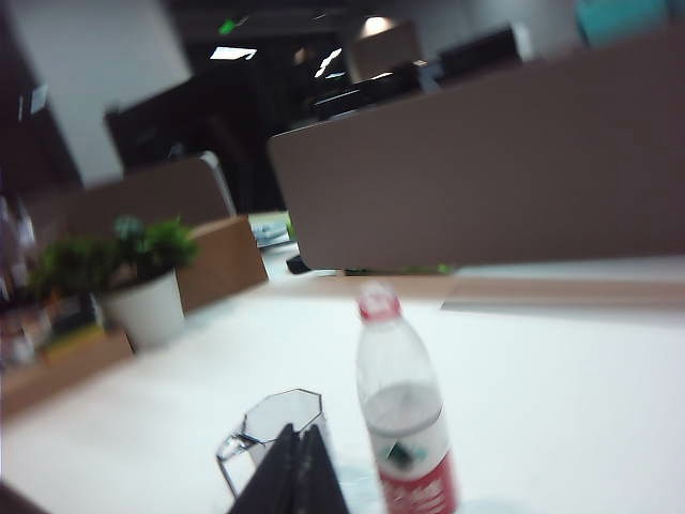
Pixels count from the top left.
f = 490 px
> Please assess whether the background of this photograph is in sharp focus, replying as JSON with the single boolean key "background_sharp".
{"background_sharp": false}
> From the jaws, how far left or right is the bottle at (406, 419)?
4.8 centimetres right
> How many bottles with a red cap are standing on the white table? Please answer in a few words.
One bottle.
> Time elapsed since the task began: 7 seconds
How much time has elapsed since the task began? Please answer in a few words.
7 seconds.
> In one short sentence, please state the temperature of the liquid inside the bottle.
The temperature of the liquid cannot be determined from the photograph.
